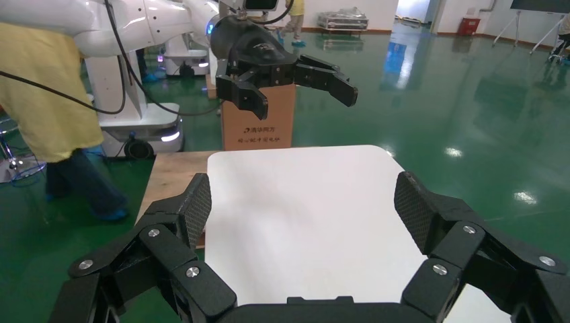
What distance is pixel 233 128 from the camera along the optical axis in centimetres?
159.6

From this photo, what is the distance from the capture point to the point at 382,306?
0.068 m

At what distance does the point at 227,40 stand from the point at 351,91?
18.0cm

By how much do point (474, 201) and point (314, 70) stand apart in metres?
1.916

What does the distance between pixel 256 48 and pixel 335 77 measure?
0.102 meters

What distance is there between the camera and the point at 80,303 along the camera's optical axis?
72mm

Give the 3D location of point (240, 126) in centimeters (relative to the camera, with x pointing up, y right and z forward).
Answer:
(20.5, -25.0, 159.6)

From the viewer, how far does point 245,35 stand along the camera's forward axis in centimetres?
35.9

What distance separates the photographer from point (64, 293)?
7.5 centimetres

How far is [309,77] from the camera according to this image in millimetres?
339

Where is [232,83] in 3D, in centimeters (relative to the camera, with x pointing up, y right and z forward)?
(7.9, -5.2, 28.3)

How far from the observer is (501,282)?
9.3cm

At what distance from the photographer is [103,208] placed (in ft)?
4.992
